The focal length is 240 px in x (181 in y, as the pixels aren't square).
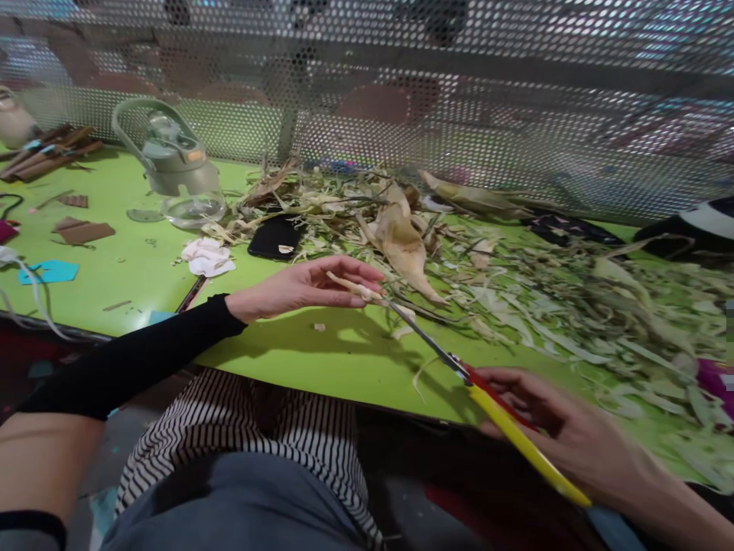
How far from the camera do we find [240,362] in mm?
250

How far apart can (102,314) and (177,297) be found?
0.10m

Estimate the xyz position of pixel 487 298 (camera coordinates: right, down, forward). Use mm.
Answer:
(163, 45, 469)

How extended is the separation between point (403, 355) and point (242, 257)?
282 millimetres

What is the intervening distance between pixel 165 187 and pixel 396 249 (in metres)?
0.37

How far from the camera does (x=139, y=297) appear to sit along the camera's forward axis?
0.24 metres

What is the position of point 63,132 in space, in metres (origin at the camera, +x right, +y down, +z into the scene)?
(-0.659, -0.443, 0.331)

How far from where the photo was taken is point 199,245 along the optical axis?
308mm

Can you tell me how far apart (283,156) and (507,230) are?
518 mm

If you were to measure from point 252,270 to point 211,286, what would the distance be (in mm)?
70

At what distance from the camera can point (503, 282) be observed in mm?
528

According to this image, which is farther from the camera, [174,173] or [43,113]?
[43,113]

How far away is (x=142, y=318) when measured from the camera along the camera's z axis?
0.23m

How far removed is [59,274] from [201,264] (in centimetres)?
21.0

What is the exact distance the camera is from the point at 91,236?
0.842ft

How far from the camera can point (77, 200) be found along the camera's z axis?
11.55 inches

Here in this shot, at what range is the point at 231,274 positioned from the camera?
316 millimetres

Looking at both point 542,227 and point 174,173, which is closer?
point 174,173

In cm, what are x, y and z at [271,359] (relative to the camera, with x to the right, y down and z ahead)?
(-10.7, 13.2, 26.8)

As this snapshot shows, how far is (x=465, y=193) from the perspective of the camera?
0.62 meters
